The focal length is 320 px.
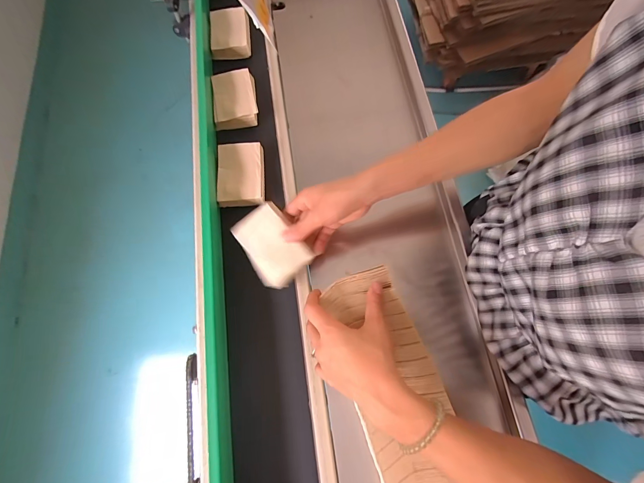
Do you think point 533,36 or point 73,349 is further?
point 73,349

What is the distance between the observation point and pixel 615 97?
0.200 m

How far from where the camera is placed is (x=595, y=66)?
0.222 meters

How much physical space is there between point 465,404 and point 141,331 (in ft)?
5.655

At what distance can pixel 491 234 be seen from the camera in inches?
15.09

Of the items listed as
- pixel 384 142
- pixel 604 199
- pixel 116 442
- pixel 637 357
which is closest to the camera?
pixel 637 357

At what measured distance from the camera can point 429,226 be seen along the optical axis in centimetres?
61.3

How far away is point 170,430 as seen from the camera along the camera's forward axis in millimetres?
1766

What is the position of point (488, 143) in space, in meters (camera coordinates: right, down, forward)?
(0.193, -0.114, 0.367)

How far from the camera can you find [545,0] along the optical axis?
1.276m

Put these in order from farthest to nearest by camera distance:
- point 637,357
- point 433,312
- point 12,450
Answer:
point 12,450
point 433,312
point 637,357

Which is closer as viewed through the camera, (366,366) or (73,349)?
(366,366)

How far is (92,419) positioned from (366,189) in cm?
187.5

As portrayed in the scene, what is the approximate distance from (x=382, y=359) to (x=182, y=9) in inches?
29.83

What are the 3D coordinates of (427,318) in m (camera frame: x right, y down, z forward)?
(0.196, 0.144, 0.588)

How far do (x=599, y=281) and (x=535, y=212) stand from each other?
0.070 meters

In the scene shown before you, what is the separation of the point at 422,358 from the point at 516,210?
19.3 centimetres

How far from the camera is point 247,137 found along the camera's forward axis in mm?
578

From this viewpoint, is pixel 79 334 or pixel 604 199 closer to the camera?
pixel 604 199

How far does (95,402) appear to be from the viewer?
156.8 cm

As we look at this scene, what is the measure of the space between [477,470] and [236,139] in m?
0.570

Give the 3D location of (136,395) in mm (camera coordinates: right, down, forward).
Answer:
(-990, 824, 1706)

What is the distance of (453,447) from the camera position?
0.271 m
